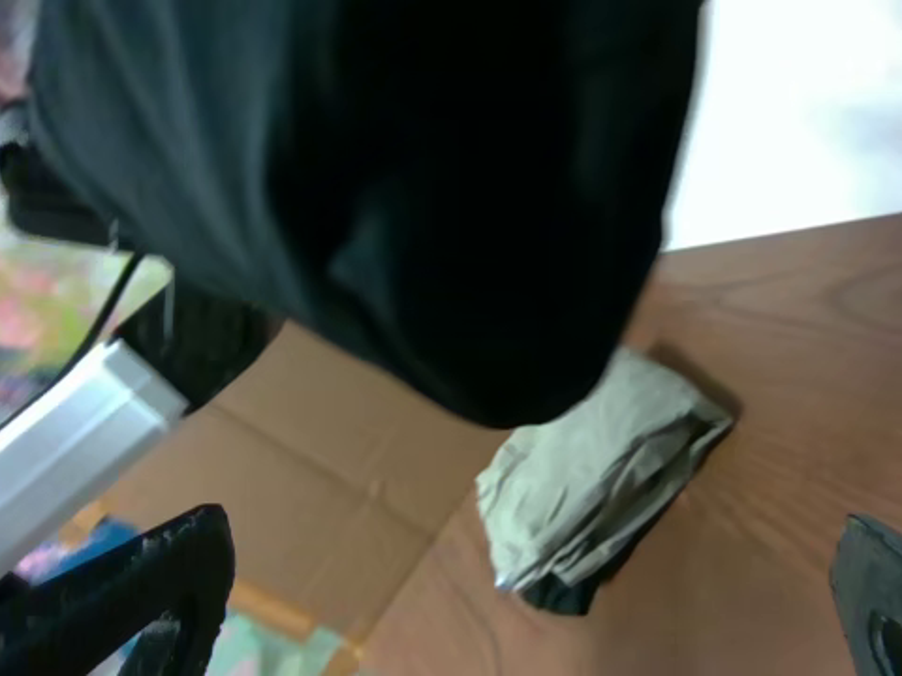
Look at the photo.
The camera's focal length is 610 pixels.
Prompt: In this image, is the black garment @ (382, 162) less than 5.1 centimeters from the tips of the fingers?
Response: nope

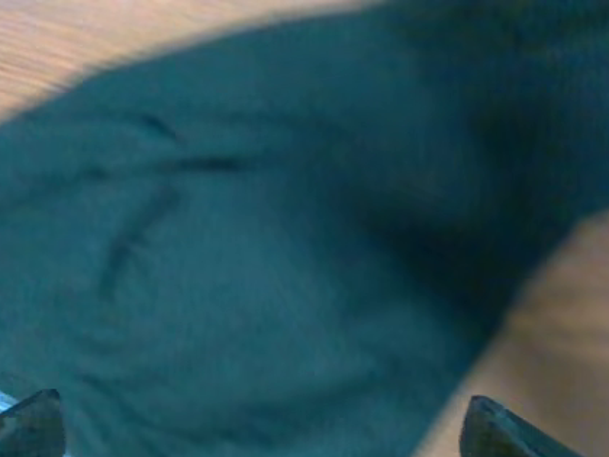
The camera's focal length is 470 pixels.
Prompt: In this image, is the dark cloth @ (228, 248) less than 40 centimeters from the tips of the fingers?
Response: yep

